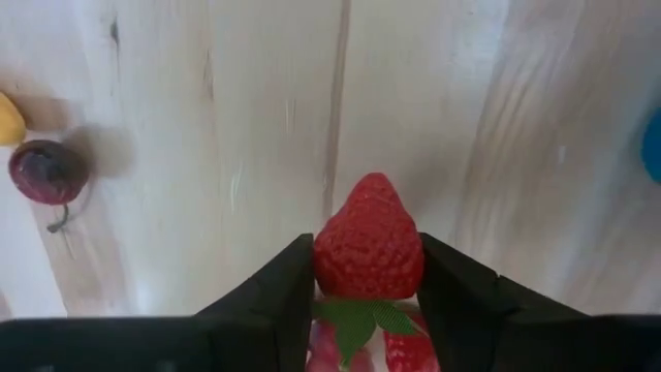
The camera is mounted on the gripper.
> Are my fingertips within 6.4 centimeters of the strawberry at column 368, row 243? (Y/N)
Y
